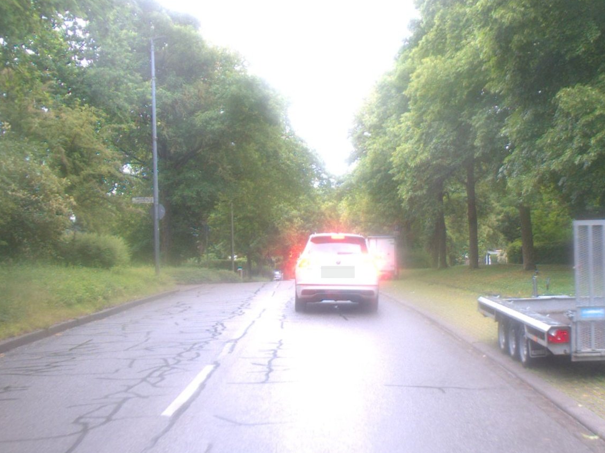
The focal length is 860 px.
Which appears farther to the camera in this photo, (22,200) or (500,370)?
(22,200)

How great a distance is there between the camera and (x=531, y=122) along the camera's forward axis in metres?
21.3

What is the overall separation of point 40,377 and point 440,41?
2262 centimetres

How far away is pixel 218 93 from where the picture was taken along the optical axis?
145ft

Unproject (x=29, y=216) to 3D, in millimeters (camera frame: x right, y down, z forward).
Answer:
(-6981, -236, 22721)

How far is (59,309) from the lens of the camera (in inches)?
709

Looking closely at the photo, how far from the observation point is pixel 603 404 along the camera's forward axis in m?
7.52

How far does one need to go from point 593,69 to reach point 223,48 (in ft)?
98.1

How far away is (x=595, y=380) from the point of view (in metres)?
8.76

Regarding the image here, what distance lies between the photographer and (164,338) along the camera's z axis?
1402cm

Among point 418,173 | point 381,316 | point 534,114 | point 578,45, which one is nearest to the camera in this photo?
point 381,316

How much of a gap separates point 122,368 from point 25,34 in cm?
751

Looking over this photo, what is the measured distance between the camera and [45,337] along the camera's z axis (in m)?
15.2

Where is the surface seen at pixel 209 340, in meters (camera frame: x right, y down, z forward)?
(-1.43, 1.67, 13.40)

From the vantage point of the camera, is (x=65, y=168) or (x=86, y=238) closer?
(x=65, y=168)

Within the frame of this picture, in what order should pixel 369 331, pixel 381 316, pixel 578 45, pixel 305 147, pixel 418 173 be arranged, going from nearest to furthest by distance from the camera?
pixel 369 331
pixel 381 316
pixel 578 45
pixel 418 173
pixel 305 147

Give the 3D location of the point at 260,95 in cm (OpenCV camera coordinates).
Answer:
(-211, -635, 4423)

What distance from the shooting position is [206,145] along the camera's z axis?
46704 mm

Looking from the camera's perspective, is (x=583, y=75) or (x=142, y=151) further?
(x=142, y=151)

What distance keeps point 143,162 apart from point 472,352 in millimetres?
38106

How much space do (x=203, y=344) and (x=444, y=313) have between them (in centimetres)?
644

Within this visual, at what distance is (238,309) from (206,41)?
1092 inches

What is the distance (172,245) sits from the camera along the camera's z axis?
4949 centimetres
